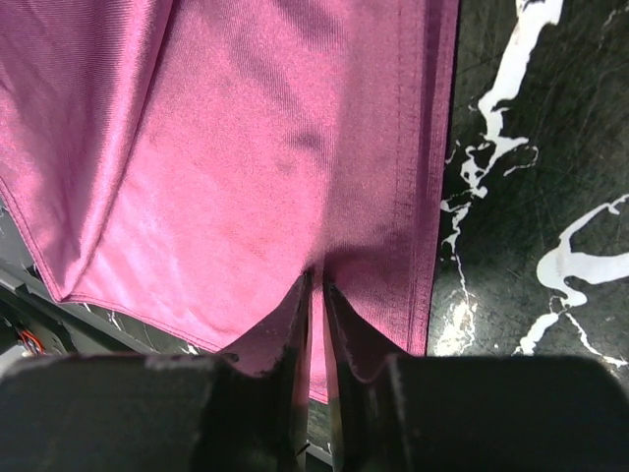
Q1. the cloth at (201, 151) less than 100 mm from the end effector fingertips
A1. yes

